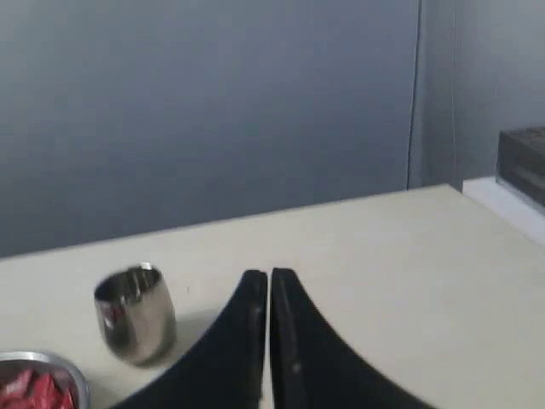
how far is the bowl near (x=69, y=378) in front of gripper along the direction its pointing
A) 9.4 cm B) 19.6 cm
B)
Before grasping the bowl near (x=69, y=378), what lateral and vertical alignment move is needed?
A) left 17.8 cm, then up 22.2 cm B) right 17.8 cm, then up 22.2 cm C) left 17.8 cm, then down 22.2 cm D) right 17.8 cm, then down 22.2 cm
C)
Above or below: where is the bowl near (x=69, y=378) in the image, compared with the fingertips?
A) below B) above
A)
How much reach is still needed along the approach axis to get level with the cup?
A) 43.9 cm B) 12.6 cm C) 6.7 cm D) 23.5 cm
D)
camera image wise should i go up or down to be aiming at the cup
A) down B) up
A)
